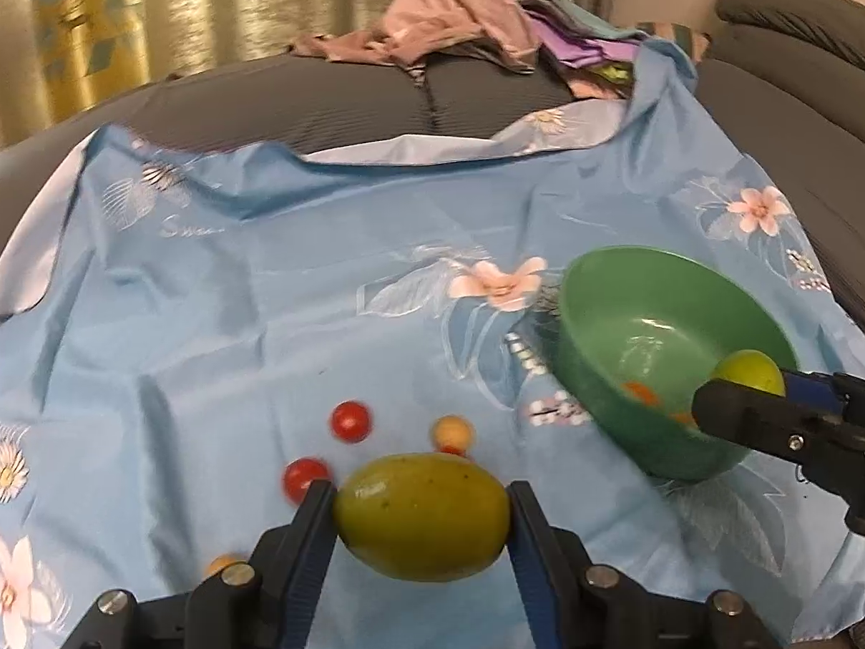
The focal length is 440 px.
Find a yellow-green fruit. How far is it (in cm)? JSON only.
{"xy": [414, 515], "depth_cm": 9.6}
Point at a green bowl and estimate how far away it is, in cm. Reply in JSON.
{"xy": [648, 318], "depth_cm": 36.4}
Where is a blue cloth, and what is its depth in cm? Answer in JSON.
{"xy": [116, 438], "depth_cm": 25.7}
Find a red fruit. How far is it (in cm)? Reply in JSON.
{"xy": [295, 474], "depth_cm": 24.8}
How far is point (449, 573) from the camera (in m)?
0.10
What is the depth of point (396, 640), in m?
0.20
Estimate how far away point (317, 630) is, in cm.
20.6
